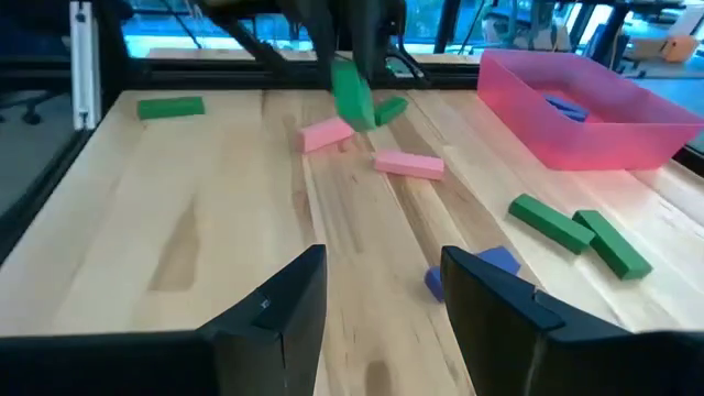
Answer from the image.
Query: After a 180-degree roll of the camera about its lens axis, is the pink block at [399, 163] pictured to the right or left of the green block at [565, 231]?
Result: Right.
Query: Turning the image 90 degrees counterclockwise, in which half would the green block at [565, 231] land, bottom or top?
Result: Top.
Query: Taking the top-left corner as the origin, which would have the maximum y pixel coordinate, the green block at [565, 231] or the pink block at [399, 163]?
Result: The green block.
